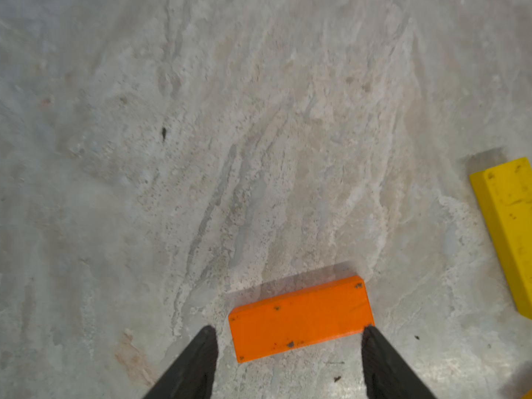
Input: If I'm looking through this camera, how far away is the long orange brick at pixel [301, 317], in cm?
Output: 15.6
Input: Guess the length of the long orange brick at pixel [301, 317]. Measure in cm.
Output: 8.8
